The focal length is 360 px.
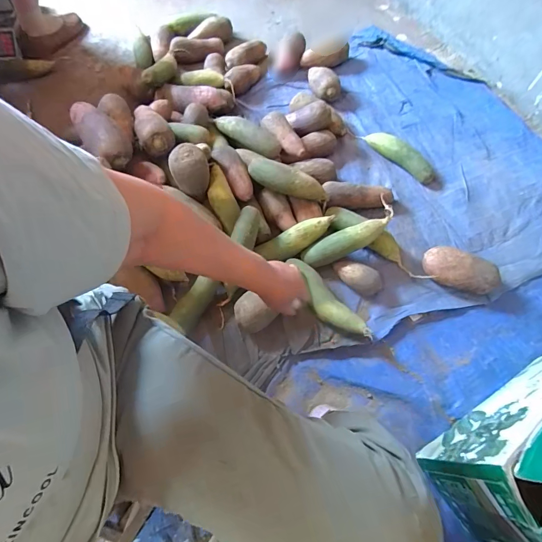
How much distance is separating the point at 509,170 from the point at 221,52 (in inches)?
33.74

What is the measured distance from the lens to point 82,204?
196 millimetres

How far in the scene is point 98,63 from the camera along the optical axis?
41.26 inches

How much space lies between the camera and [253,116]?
97.2 centimetres

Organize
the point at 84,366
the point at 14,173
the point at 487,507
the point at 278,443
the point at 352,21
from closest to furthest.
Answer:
the point at 14,173 → the point at 278,443 → the point at 84,366 → the point at 487,507 → the point at 352,21

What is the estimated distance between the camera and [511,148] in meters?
0.933

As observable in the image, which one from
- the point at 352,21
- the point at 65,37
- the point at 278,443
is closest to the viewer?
the point at 278,443

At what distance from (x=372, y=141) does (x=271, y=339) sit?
0.578 meters

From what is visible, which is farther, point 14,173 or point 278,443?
point 278,443

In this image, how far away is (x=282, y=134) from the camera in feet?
2.784

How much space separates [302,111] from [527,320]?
69.0 cm

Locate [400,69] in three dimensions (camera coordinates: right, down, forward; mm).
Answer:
(383, -602, 1066)

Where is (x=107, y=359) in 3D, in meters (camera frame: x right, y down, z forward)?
(-0.155, 0.083, 0.335)

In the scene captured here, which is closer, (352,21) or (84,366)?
(84,366)

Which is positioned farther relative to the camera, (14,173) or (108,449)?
(108,449)

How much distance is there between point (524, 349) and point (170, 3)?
142.1 cm

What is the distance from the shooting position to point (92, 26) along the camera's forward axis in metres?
1.139

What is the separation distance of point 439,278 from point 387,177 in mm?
308

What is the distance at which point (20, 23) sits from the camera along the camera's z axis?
97.3 centimetres

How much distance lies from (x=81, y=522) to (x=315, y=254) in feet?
1.962

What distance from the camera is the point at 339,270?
78.7cm

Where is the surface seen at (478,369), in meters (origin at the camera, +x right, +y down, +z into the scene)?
(0.401, 0.190, 0.723)

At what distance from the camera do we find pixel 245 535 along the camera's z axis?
26.5cm
